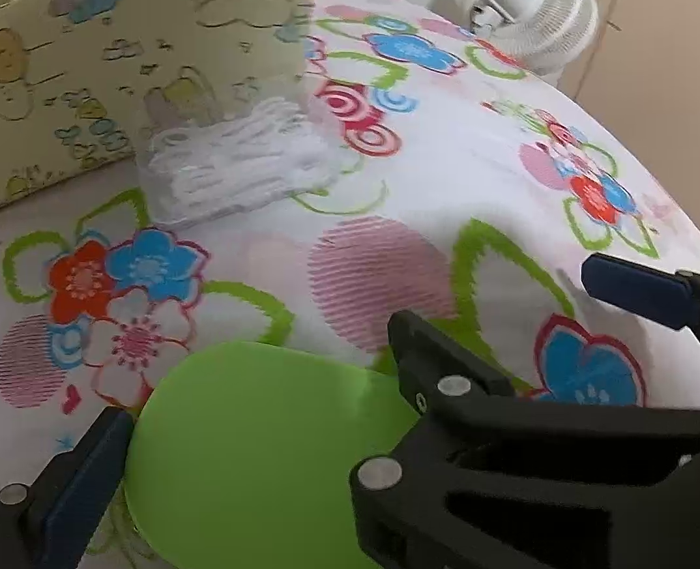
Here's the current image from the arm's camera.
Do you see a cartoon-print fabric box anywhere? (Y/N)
Y
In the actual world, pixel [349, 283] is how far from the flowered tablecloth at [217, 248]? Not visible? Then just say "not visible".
2.0 inches
